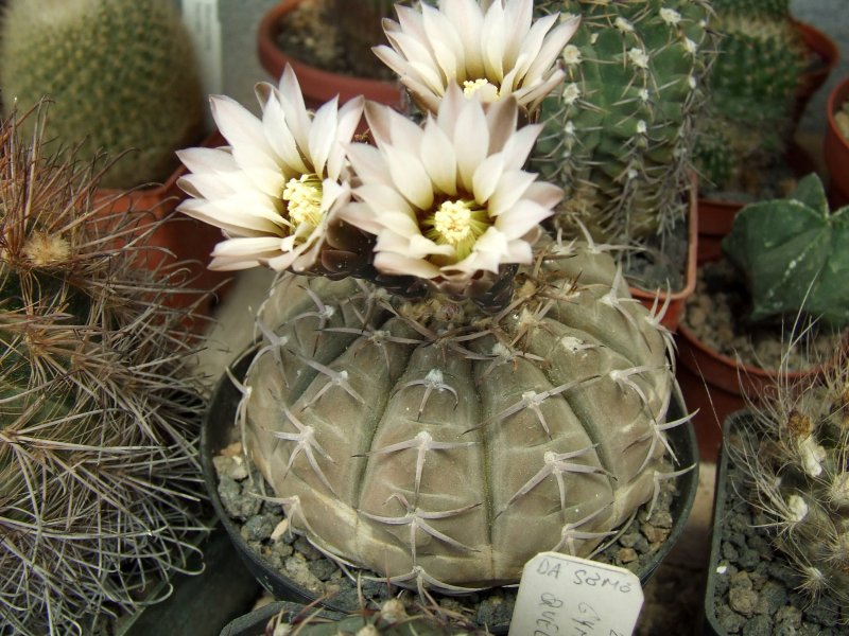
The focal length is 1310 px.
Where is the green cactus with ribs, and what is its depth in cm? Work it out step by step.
Pixel: (460, 420)
Edges: (243, 436), (682, 420)
Size in pixels = √((682 - 243)² + (436 - 420)²) = 439 px
Physical size ≈ 7.5 cm
Distance = focal length · physical size / size in pixels = 1310 · 7.5 / 439 = 22.4 cm
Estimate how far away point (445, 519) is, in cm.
21.7
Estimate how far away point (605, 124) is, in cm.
28.8
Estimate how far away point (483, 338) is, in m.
0.22
